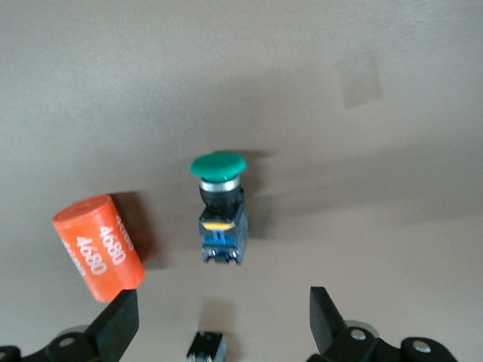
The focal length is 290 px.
Q1. quick check: gripper to the left of the orange cylinder?
A1. no

Q2. To reach the orange cylinder, does the green button need to go left or right, judging by the image?
A2. left

Q3. If the orange cylinder were slid to the green button, which way would it move in the image, down or up?
A3. up

Q4. Is 0.68 inches forward too far, in the sense that the gripper's fingertips would go past the green button?
A4. no

